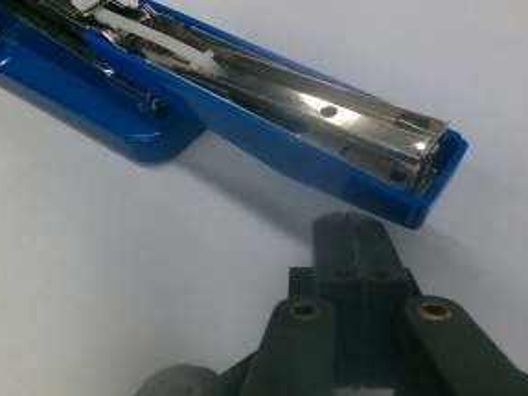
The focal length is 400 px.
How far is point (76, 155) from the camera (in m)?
0.136
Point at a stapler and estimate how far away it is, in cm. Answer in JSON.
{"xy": [137, 72], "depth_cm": 11.8}
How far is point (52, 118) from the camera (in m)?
0.146
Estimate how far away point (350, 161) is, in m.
0.093
